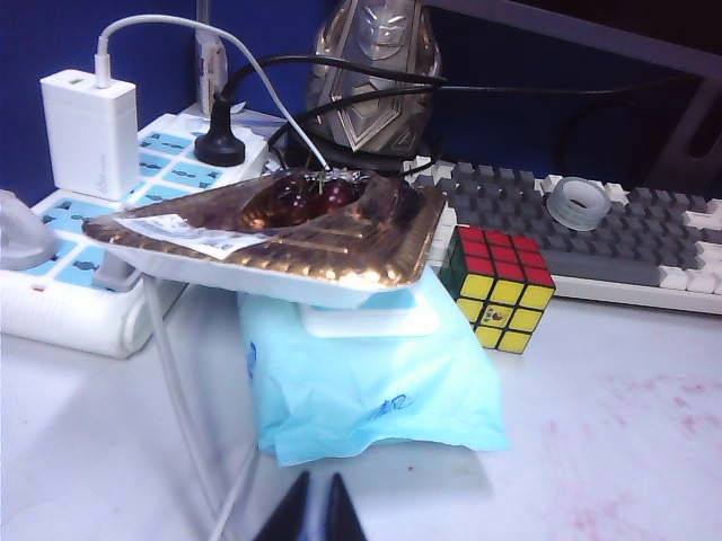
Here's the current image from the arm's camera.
Input: Depth reading at the blue wipes packet located at (361, 384)?
a) 36.8 cm b) 14.1 cm c) 8.7 cm d) 22.8 cm
Output: d) 22.8 cm
Input: Depth to the table located at (103, 452), please.
a) 23.2 cm b) 34.8 cm
Output: a) 23.2 cm
Input: how far away is the table located at (103, 452) from the blue wipes packet located at (361, 384)
a) 46.3 cm b) 6.1 cm c) 23.6 cm d) 12.0 cm
Output: d) 12.0 cm
